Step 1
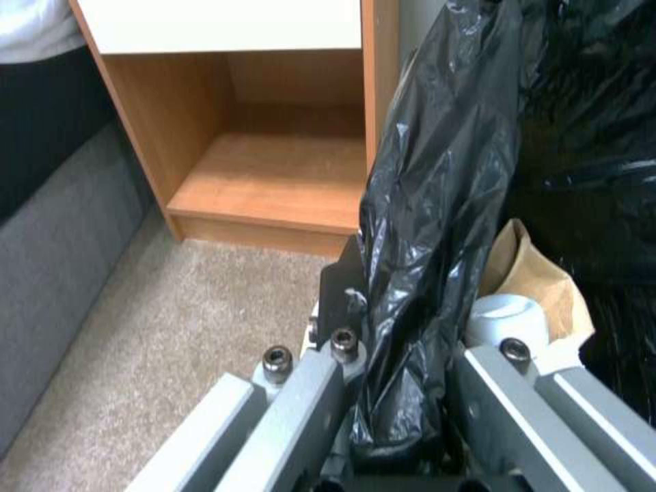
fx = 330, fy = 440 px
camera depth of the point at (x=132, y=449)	429 mm
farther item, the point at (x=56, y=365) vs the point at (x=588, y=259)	The point at (x=56, y=365)
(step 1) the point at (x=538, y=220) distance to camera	253 mm
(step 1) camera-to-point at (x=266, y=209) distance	568 mm
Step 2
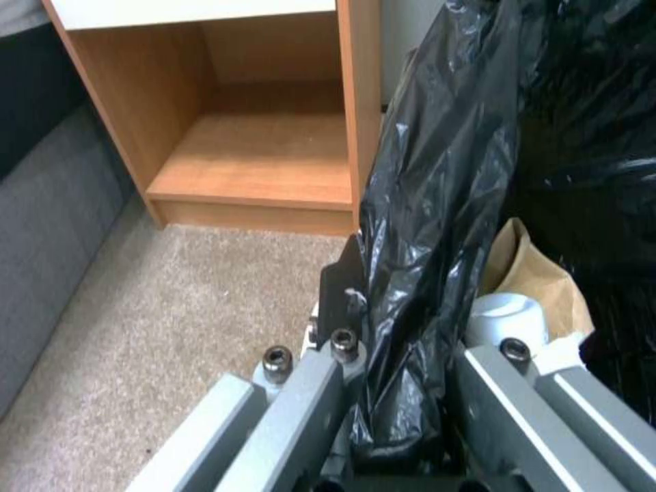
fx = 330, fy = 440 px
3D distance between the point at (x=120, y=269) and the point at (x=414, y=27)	646 mm
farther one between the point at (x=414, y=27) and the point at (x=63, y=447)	The point at (x=414, y=27)
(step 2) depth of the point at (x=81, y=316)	536 mm
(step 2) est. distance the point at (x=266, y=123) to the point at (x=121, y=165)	296 mm
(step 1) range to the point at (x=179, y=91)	603 mm
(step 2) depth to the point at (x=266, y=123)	661 mm
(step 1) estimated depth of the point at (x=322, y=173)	609 mm
